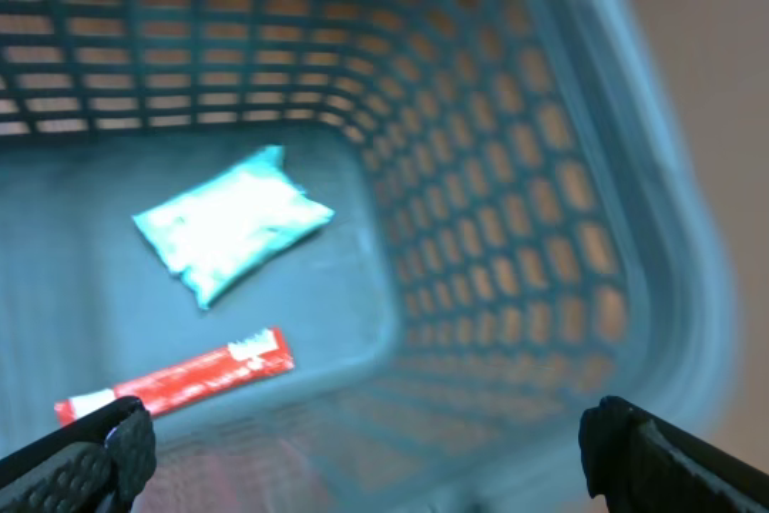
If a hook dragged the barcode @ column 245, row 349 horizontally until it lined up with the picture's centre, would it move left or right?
Right

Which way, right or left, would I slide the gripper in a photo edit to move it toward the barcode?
Left

